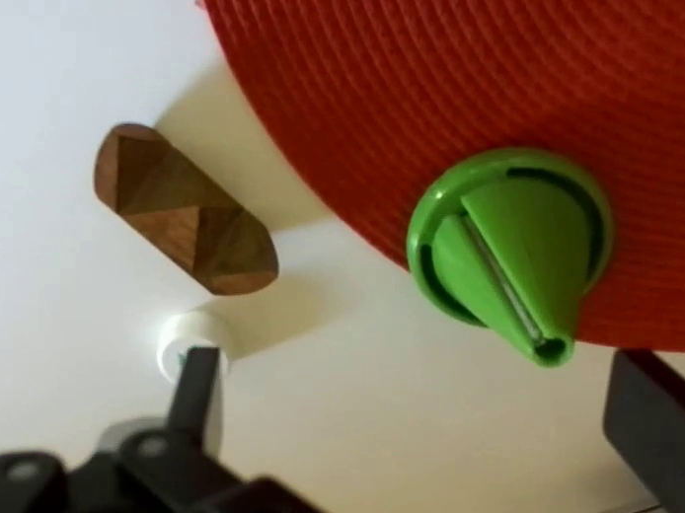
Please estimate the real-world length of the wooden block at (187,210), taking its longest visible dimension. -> 7.4 cm
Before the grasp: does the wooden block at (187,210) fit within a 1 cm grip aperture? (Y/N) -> N
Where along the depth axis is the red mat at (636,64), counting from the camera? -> 23.0 cm
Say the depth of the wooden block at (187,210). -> 24.3 cm
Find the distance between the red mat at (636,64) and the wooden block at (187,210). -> 15.2 cm
